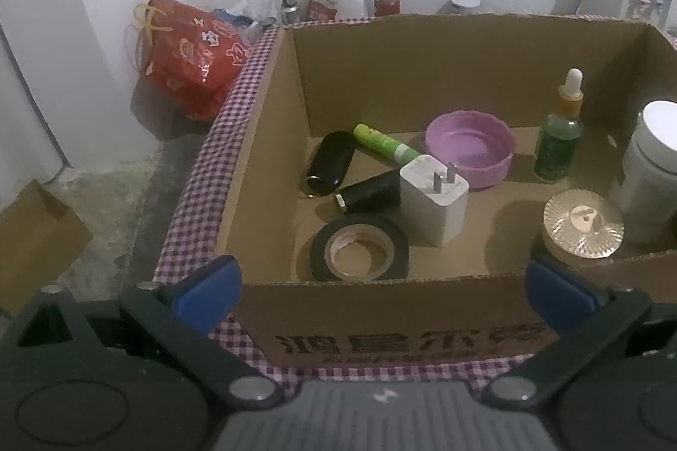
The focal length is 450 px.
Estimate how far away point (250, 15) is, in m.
1.344
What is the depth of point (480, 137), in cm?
37.2
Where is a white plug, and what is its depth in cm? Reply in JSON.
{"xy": [433, 195], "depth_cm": 27.9}
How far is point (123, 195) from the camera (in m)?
1.007
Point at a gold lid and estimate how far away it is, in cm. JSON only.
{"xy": [581, 224], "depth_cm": 26.2}
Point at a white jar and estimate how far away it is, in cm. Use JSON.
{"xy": [670, 144], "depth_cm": 22.2}
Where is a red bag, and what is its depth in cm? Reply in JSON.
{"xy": [196, 52], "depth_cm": 94.8}
